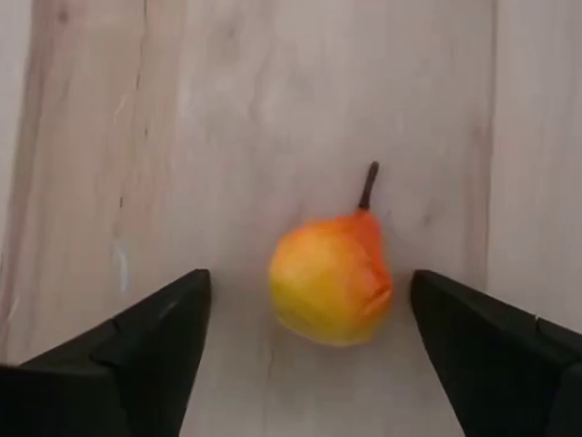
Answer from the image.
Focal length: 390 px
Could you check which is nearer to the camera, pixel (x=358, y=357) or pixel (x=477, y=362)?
pixel (x=477, y=362)
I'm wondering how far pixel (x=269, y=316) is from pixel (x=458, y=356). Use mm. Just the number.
47
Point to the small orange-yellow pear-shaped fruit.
(x=330, y=279)
